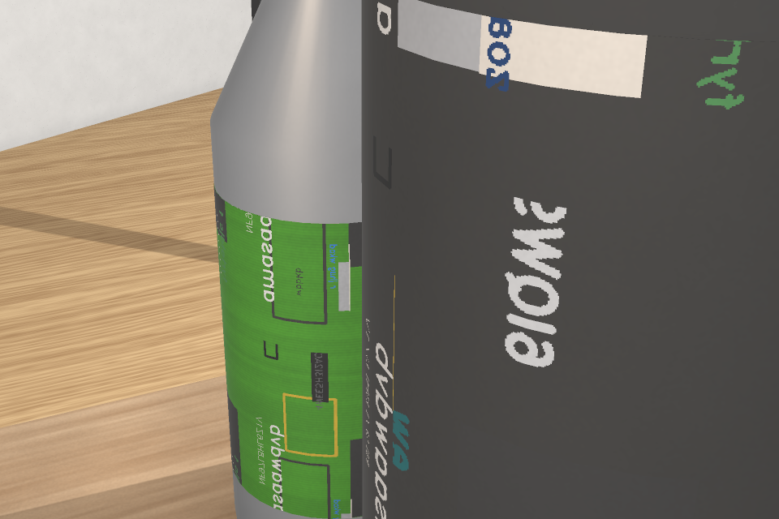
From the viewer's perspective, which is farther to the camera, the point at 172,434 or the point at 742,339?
the point at 172,434

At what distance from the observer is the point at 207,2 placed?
382.0 cm

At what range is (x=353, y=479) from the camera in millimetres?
249

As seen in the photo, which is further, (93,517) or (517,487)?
(93,517)

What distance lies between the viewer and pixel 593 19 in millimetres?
105

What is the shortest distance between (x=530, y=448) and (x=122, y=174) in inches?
121.57

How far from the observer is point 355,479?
0.818ft

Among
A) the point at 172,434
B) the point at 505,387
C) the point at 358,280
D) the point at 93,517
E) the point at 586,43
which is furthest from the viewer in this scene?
the point at 172,434

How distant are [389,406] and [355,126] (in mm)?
84

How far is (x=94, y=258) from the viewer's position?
254.9 centimetres

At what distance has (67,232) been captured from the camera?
8.841ft

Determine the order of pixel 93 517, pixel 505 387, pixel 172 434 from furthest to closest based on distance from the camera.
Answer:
pixel 172 434 → pixel 93 517 → pixel 505 387

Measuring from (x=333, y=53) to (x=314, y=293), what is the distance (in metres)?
0.052

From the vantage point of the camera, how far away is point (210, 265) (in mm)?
2516

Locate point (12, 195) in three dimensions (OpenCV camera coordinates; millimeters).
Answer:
(-1060, -179, 2929)

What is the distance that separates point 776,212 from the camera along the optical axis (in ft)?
0.358

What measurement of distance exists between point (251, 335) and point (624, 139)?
14.6cm

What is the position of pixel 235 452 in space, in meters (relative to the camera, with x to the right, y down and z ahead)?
(-0.039, 0.049, 0.264)

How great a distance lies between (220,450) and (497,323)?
0.644ft

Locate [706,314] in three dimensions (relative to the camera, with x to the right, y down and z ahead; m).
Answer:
(0.035, 0.006, 0.114)

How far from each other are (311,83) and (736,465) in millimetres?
125

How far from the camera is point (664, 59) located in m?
0.104

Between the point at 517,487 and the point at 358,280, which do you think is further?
the point at 358,280
